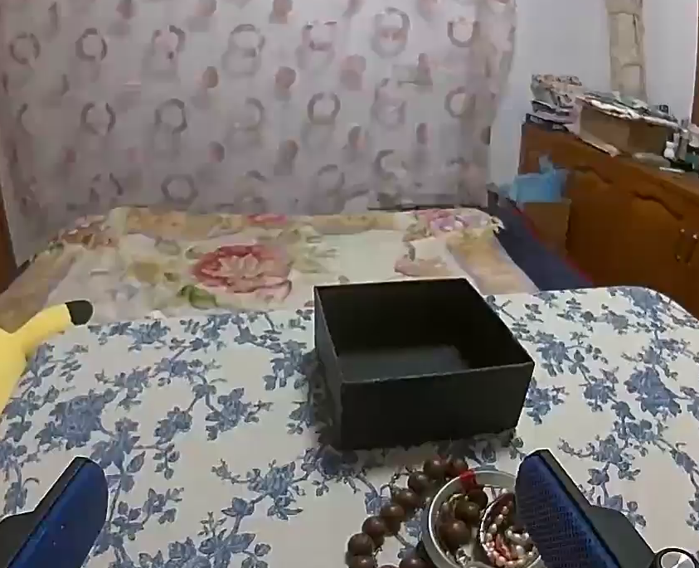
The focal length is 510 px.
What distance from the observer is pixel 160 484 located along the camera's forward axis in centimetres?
27.9

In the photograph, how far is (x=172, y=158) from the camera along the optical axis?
80.91 inches

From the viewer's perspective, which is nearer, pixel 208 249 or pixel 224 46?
pixel 208 249

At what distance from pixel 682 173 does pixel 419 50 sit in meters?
1.202

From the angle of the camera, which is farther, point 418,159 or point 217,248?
point 418,159

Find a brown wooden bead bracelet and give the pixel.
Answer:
[381, 540]

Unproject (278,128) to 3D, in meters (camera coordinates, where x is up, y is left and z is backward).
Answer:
(0.669, 0.298, -2.111)

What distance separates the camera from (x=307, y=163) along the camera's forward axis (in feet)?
7.225

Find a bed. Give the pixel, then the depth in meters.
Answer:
[264, 250], 1.343 meters

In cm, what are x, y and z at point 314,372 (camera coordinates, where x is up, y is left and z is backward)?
(-6.9, 2.7, -39.2)

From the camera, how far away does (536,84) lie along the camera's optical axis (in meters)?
2.230

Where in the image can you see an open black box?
(422, 366)

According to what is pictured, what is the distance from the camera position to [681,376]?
1.282 ft

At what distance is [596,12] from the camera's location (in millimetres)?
2062

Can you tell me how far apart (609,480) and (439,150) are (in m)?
2.127

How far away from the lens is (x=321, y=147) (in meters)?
2.182

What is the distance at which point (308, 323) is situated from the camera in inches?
18.10

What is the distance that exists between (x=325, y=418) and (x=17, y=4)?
2260mm

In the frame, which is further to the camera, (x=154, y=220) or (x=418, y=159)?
(x=418, y=159)

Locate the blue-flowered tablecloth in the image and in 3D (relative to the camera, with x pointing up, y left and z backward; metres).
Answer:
(190, 415), at (-0.093, 0.112, -0.340)

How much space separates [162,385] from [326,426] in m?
0.133
